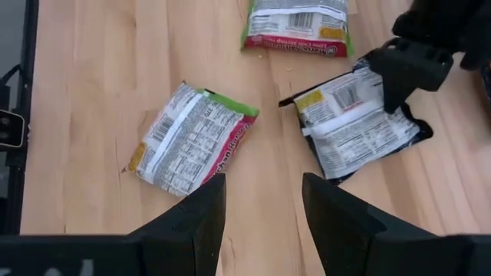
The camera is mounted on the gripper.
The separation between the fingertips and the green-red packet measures 182 mm.
